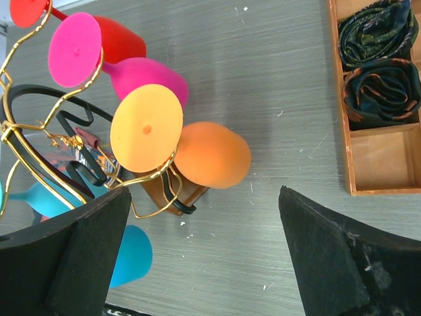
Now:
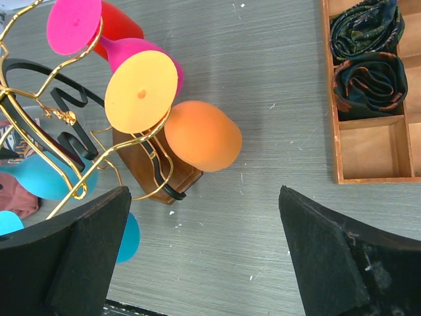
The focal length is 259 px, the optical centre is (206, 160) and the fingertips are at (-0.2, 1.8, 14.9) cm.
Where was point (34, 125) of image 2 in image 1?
[41, 159]
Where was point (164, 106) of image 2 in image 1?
[170, 144]
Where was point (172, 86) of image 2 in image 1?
[177, 123]
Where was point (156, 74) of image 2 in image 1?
[161, 110]
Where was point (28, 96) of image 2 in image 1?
[35, 129]
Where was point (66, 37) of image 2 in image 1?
[68, 68]
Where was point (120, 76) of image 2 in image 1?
[124, 109]
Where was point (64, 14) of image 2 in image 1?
[64, 44]
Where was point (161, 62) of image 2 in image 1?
[165, 96]
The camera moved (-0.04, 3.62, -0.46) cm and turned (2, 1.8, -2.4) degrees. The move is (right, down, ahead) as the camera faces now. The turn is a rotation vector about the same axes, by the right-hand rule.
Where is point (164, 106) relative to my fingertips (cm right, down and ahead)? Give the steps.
Match in image 1: (170, 144)
Lens distortion: small
With the camera's turn undone = (170, 144) rotated by (-2, -1.8, 2.4) degrees = (162, 151)
Parallax in y = 151 - 106 = 45 px
Pixels from centre = 151 - 160 = -9 px
Depth = (focal length * move down - pixels from centre * move ahead) / parallax = (259 * 3.62 - (-9) * (-0.46)) / 45 = (937.58 - 4.14) / 45 = 933.44 / 45 = 20.7 cm
Right of the camera = (x - centre x) * depth / focal length = (164 - 206) * 20.7 / 259 = -3.4 cm
Down from the camera = (y - centre y) * depth / focal length = (106 - 160) * 20.7 / 259 = -4.3 cm
From the fingertips = (right, down, depth) - fingertips = (-3.4, -4.3, 20.7) - (-0.2, 1.8, 14.9) = (-3.2, -6.1, 5.8) cm
Would closing now pinch that exact spot? no
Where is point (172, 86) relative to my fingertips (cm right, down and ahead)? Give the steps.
Match in image 1: (177, 123)
Lens distortion: small
With the camera's turn undone = (177, 123) rotated by (-2, -1.8, 2.4) degrees = (170, 131)
Parallax in y = 131 - 86 = 45 px
Pixels from centre = 131 - 160 = -29 px
Depth = (focal length * move down - pixels from centre * move ahead) / parallax = (259 * 3.62 - (-29) * (-0.46)) / 45 = (937.58 - 13.34) / 45 = 924.24 / 45 = 20.5 cm
Right of the camera = (x - centre x) * depth / focal length = (172 - 206) * 20.5 / 259 = -2.7 cm
Down from the camera = (y - centre y) * depth / focal length = (86 - 160) * 20.5 / 259 = -5.9 cm
From the fingertips = (right, down, depth) - fingertips = (-2.7, -5.9, 20.5) - (-0.2, 1.8, 14.9) = (-2.5, -7.7, 5.6) cm
Would closing now pinch that exact spot? no
